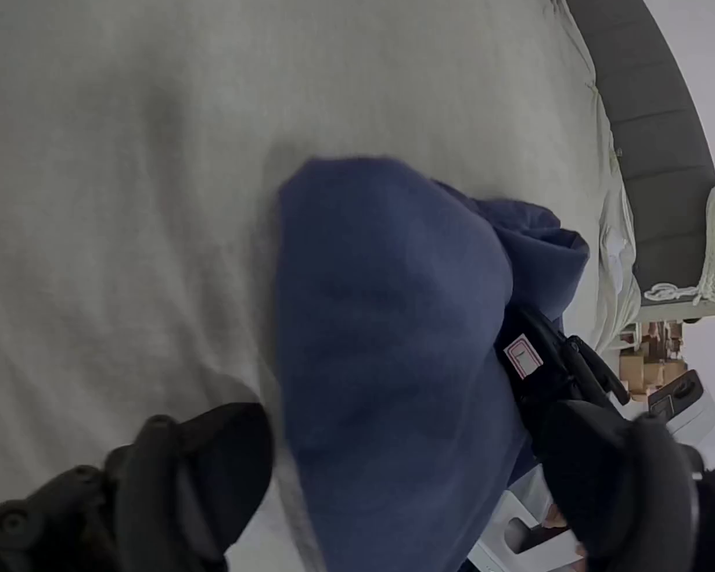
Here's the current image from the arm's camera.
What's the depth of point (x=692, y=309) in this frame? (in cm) 49.7 cm
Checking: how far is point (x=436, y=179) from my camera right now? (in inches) 7.2 in
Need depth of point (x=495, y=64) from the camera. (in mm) 251 mm
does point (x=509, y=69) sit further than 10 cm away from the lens yes
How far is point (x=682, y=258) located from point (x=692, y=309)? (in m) 0.129 m
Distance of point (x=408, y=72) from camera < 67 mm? no
